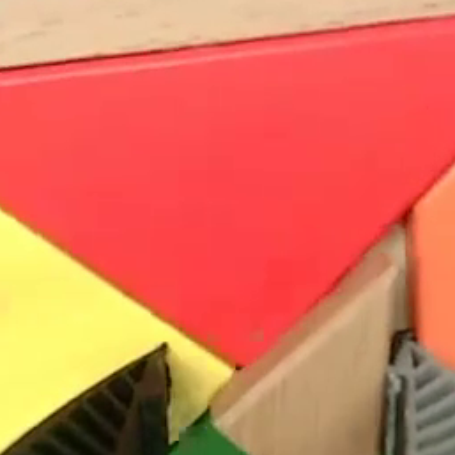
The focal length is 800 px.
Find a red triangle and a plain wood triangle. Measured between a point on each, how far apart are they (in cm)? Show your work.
Red triangle: pixel (220, 177), depth ≈ 10.3 cm
Plain wood triangle: pixel (303, 411), depth ≈ 11.3 cm
Gap across the image ≈ 3.4 cm
Depth gap = 11.3 - 10.3 = 1.0 cm
Distance = sqrt(gap across the image^2 + depth gap^2) = sqrt(3.4^2 + 1.0^2) = 3.5 cm
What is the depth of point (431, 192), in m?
0.102
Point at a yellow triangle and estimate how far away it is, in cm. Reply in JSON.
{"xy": [13, 326], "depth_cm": 11.5}
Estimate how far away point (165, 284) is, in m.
0.110
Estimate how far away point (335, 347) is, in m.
0.109
